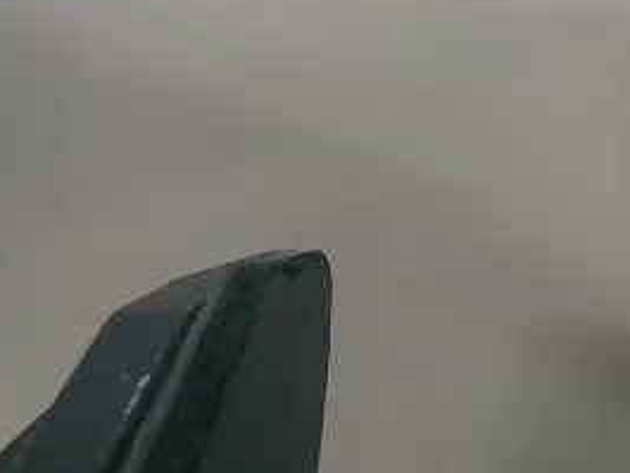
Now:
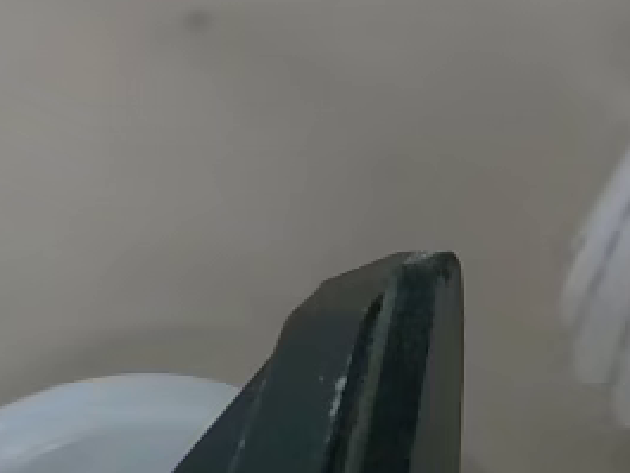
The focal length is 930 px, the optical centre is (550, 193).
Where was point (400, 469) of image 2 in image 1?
on the gripper
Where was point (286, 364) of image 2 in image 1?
on the gripper
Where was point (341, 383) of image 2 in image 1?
on the gripper
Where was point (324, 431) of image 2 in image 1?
on the gripper
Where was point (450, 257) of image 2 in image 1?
on the gripper
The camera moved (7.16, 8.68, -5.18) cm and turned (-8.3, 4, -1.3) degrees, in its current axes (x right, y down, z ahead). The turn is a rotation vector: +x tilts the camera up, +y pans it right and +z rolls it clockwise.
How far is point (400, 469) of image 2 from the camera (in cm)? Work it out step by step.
Match in image 1: it moves with the camera, so can't triangulate
Depth by eye ≈ 6.4 cm
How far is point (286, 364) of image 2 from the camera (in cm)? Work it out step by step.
Match in image 1: it moves with the camera, so can't triangulate
Depth by eye ≈ 7.2 cm
